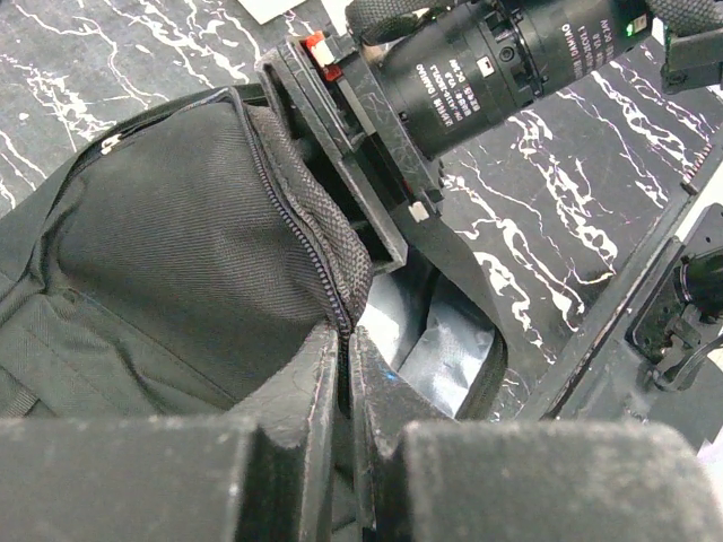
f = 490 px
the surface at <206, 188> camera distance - 17.9cm
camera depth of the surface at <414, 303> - 35.1cm
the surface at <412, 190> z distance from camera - 21.5cm
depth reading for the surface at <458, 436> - 3.3cm
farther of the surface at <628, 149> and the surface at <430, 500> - The surface at <628, 149>
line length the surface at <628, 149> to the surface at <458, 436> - 55.1cm
